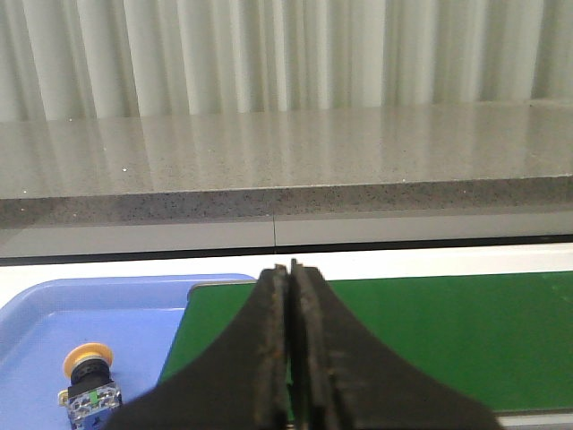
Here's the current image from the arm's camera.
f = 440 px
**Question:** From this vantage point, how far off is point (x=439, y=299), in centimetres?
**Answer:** 36 cm or so.

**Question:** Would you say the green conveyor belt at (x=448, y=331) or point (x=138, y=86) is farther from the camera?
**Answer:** It would be point (x=138, y=86).

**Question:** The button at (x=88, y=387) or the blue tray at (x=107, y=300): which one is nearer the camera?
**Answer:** The button, by the look of it.

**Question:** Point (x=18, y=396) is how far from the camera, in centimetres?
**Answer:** It's roughly 37 cm from the lens.

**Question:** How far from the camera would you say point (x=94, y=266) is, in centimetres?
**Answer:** I'd estimate 59 cm.

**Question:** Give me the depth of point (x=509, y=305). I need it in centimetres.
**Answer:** About 35 cm.

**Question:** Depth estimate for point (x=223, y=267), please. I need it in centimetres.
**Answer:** 56 cm from the camera.

